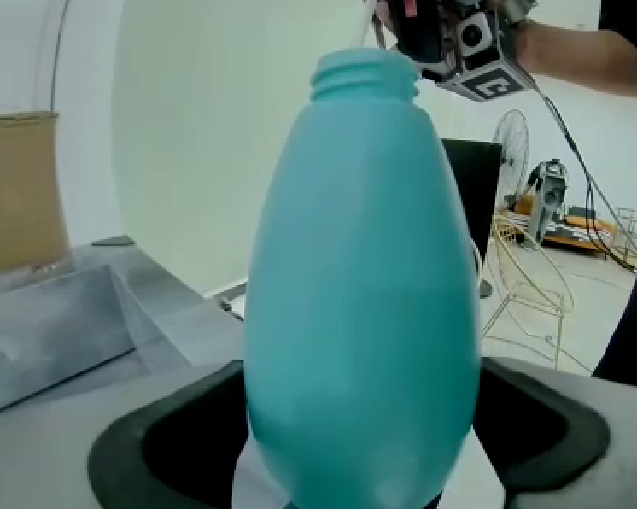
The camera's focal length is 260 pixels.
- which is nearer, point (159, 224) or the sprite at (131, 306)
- I can't find the sprite in this picture.
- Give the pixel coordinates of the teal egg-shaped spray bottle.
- (366, 311)
